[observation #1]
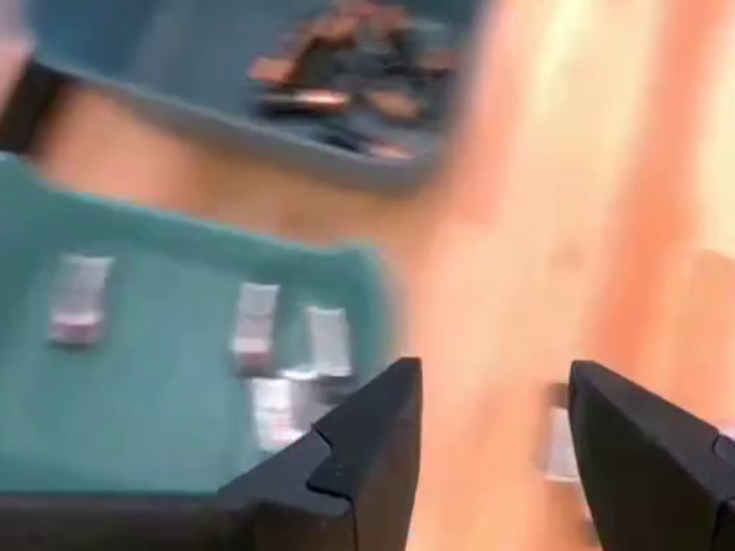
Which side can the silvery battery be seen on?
Left.
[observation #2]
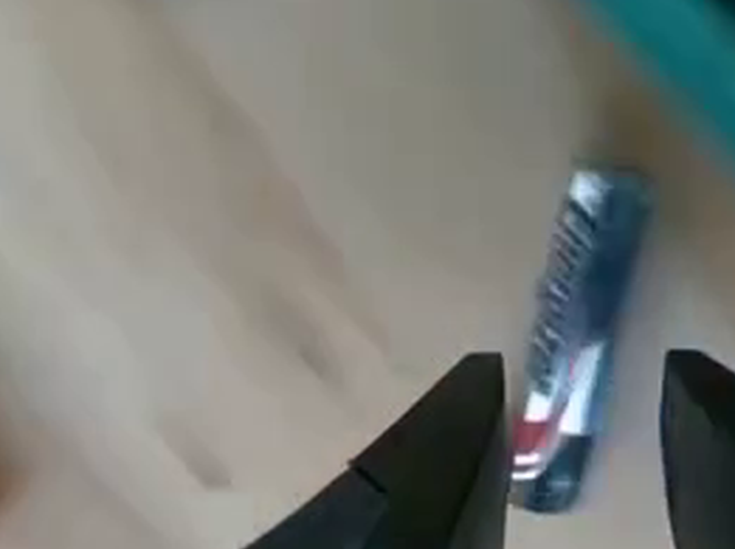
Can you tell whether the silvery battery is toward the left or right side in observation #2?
Right.
